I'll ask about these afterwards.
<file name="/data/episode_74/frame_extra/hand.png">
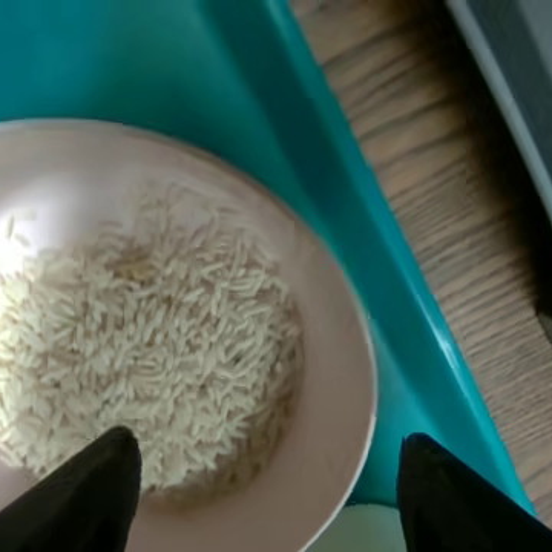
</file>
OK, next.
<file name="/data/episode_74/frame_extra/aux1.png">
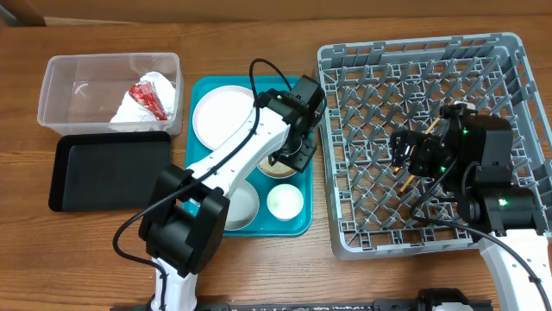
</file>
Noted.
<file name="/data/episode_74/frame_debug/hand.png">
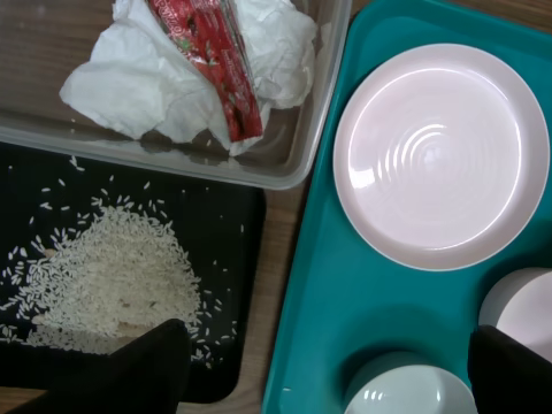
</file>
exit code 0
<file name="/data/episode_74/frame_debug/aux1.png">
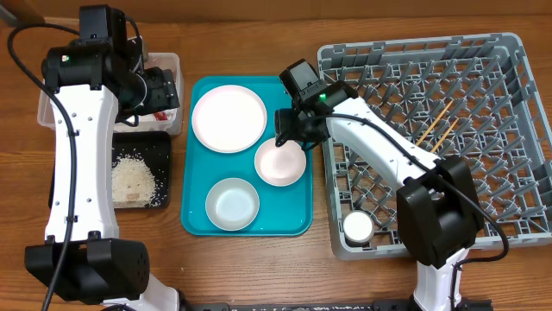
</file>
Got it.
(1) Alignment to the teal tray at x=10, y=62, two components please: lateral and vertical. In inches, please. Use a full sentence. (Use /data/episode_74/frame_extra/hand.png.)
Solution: To face the teal tray at x=10, y=62 head-on, the hand should translate 2.5in to the left and 2.6in up.
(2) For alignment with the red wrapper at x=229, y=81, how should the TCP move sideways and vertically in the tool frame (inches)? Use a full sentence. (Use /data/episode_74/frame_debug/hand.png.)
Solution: Lining the jaws up with the red wrapper at x=229, y=81 requires a translation of 2.8in to the left and 1.5in up.
